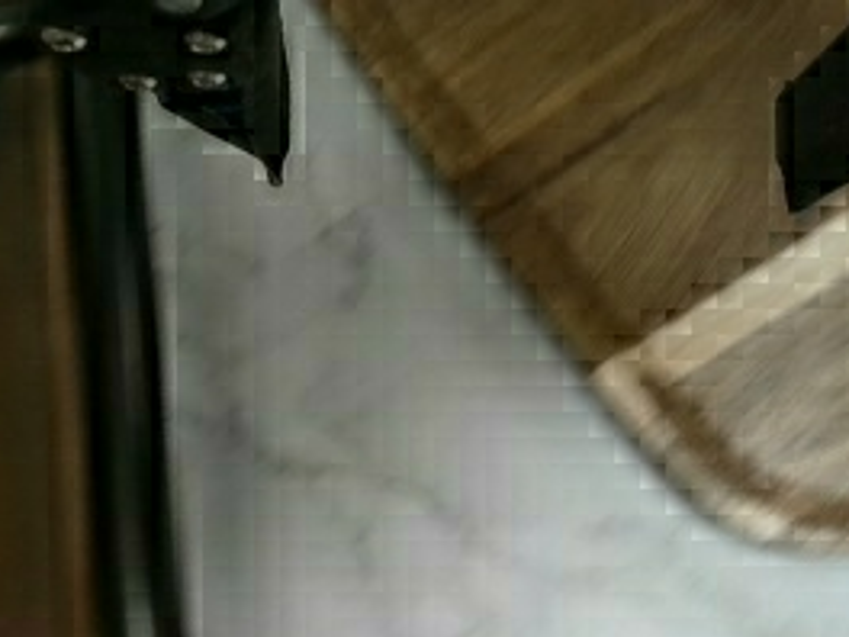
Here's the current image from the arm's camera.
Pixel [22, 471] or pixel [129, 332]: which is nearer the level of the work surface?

pixel [22, 471]

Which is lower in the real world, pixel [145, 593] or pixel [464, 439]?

pixel [464, 439]

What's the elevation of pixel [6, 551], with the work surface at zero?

5.7 cm

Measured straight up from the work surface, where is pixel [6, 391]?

5.2 cm

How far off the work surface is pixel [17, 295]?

4.1 cm

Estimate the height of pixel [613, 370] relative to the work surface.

1.5 cm

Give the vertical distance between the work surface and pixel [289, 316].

0.0 cm

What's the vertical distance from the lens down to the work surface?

30.8 cm

